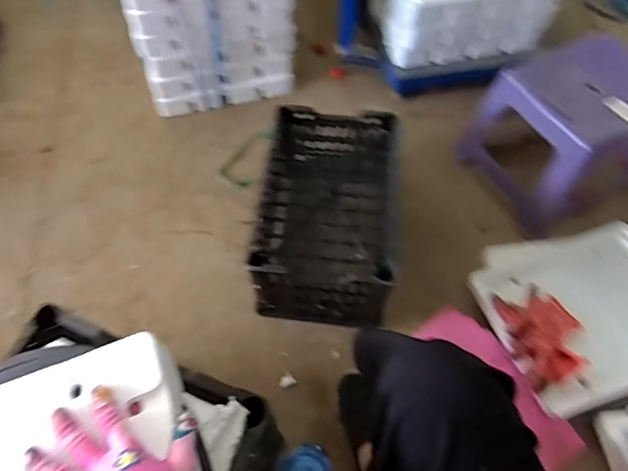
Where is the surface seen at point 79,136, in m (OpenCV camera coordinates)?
(-0.597, -0.251, 1.136)

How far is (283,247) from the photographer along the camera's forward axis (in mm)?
792

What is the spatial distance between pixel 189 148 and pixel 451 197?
656 mm

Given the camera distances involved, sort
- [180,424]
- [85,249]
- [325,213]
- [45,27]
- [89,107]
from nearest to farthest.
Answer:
[180,424] → [325,213] → [85,249] → [89,107] → [45,27]

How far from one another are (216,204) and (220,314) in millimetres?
262

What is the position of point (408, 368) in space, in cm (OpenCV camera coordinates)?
(9.2, 13.1, 47.7)

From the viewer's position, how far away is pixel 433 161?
115.7cm

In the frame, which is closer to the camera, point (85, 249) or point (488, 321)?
point (488, 321)

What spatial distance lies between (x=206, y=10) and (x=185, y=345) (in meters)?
0.713

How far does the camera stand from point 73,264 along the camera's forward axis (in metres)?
1.000

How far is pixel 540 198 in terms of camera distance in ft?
3.218

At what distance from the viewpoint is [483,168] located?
1084 mm

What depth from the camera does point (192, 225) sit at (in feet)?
3.352

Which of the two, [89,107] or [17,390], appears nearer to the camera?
[17,390]

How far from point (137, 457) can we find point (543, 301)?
768mm

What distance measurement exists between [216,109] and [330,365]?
2.441 feet

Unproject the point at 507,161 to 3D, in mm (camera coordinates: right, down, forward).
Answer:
(405, -157, 1012)

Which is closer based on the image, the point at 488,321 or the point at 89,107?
the point at 488,321

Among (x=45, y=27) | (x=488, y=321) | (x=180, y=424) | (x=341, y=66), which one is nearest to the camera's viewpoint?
(x=180, y=424)

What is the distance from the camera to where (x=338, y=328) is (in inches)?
35.48

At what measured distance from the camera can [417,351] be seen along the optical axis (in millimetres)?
482

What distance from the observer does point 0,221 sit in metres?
1.052

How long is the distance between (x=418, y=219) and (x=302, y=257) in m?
0.487
